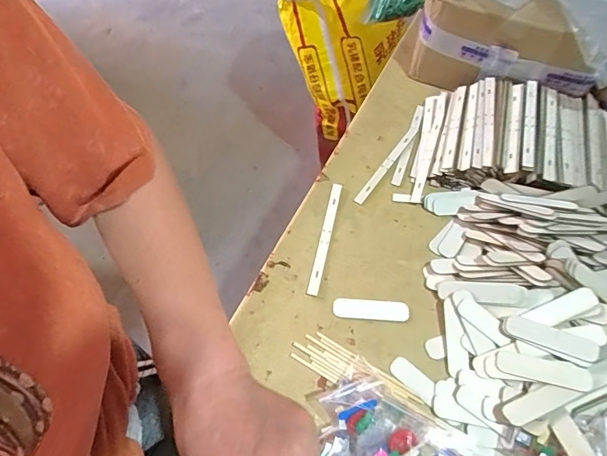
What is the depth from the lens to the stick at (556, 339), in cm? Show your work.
Edges: (501, 323), (599, 355)
Real span across the line of sight ≈ 12.7 cm
Span in the image = √((599 − 501)² + (355 − 323)²) = 103 px
Focal length ≈ 420 px
Depth = focal length × real span ÷ span in the image = 420 × 12.7 ÷ 103 = 51.8 cm
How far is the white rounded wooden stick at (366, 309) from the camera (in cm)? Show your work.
Edges: (332, 307), (409, 312)
Real span across the line of sight ≈ 10.6 cm
Span in the image = √((409 − 332)² + (312 − 307)²) = 77 px
Depth = focal length × real span ÷ span in the image = 420 × 10.6 ÷ 77 = 57.8 cm
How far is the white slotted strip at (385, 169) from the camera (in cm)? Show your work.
Edges: (417, 127), (356, 203)
Real span across the line of sight ≈ 16.2 cm
Span in the image = √((417 − 356)² + (203 − 127)²) = 97 px
Depth = focal length × real span ÷ span in the image = 420 × 16.2 ÷ 97 = 70.1 cm
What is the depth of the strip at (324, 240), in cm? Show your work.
Edges: (338, 183), (311, 296)
Real span across the line of sight ≈ 17.4 cm
Span in the image = √((338 − 311)² + (296 − 183)²) = 116 px
Depth = focal length × real span ÷ span in the image = 420 × 17.4 ÷ 116 = 63.0 cm
